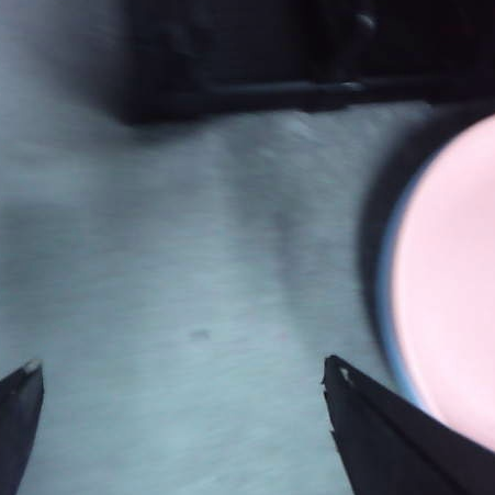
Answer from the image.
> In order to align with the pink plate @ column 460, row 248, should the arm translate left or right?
right
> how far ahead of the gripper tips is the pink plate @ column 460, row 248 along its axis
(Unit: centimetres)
16.1 centimetres
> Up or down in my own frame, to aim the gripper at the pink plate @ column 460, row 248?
down
